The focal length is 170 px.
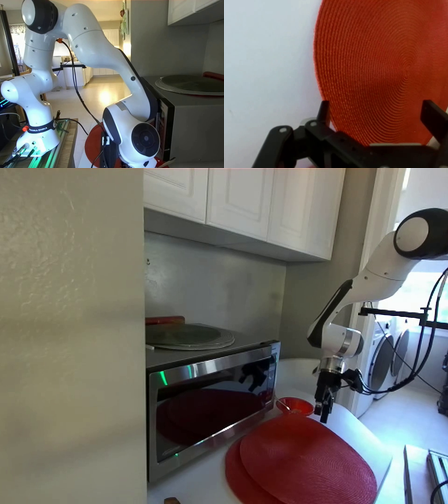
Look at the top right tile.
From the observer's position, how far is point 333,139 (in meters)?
0.09

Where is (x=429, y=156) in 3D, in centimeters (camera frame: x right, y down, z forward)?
(4.8, 3.7, 8.5)

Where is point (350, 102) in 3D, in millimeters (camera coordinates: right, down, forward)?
(19, 23, 215)

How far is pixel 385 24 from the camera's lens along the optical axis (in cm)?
23.8

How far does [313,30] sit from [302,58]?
1.23 inches

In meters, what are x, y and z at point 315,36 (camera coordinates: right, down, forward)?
(-0.021, -0.048, 0.174)

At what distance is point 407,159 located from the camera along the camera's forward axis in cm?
8.3

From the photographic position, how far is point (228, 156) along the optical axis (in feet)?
0.49

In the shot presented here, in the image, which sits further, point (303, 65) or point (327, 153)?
point (303, 65)

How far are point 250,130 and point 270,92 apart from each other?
0.04 metres

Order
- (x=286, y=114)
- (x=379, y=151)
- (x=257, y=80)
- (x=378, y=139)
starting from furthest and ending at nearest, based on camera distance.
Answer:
(x=378, y=139), (x=286, y=114), (x=257, y=80), (x=379, y=151)

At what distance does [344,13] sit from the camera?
193 mm

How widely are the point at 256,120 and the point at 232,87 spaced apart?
0.04 meters

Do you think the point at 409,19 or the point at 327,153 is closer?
the point at 327,153

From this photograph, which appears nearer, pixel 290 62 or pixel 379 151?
pixel 379 151

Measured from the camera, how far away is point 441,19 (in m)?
0.34

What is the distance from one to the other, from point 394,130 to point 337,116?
143mm

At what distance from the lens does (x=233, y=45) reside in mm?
139

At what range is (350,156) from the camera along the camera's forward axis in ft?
0.26

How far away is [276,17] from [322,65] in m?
0.06

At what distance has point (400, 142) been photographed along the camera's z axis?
31.1cm

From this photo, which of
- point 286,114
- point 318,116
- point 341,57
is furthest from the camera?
point 341,57

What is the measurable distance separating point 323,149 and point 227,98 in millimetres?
95
